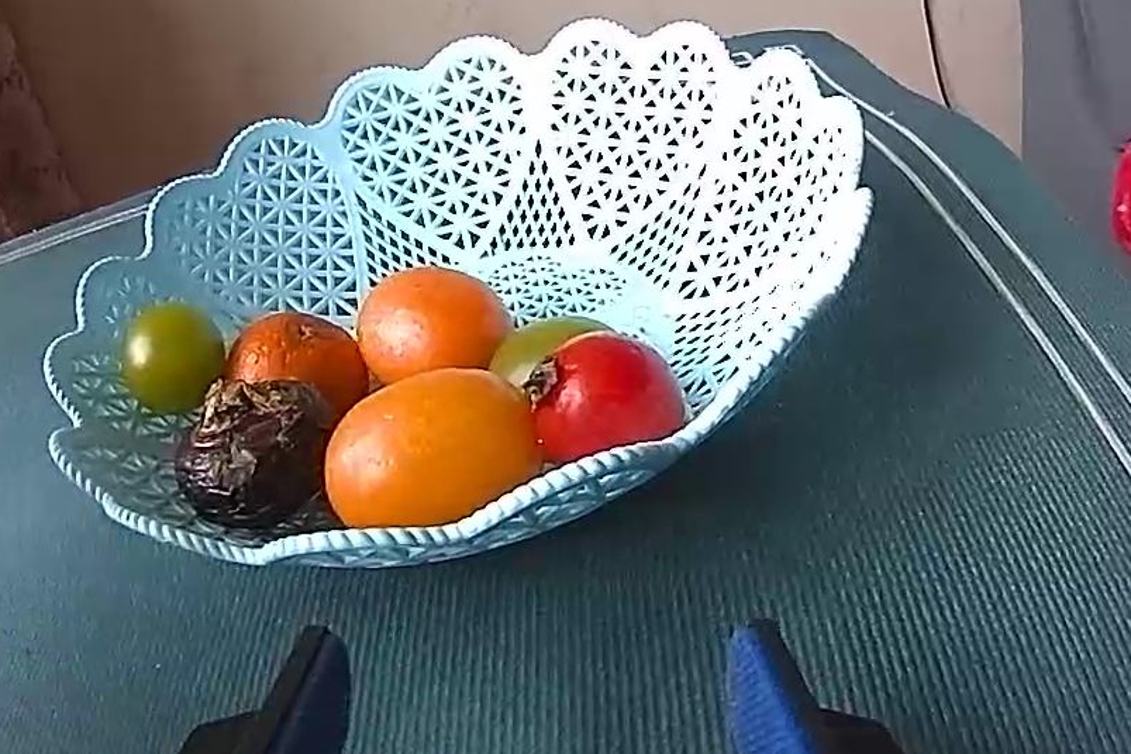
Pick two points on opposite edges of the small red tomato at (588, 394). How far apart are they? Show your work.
Physical span ≈ 2.7 cm
Edge pixels: (534, 409), (673, 373)
Apparent span = √((673 − 534)² + (409 − 373)²) = 144 px
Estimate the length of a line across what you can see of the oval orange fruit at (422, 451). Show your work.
Physical span ≈ 4.2 cm
Edge pixels: (325, 479), (531, 420)
Apparent span = √((531 − 325)² + (479 − 420)²) = 214 px
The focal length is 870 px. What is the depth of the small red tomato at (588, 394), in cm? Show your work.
Depth = focal length × physical span ÷ apparent span = 870 × 2.7 ÷ 144 = 16.3 cm
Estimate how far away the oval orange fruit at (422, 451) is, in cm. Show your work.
Depth = focal length × physical span ÷ apparent span = 870 × 4.2 ÷ 214 = 17.1 cm
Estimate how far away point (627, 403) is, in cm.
16.0
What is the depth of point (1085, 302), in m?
0.214
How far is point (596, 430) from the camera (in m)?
0.161
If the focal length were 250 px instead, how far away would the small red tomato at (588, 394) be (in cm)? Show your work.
Depth = focal length × physical span ÷ apparent span = 250 × 2.7 ÷ 144 = 4.7 cm
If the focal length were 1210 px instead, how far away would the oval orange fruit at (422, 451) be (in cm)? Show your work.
Depth = focal length × physical span ÷ apparent span = 1210 × 4.2 ÷ 214 = 23.7 cm
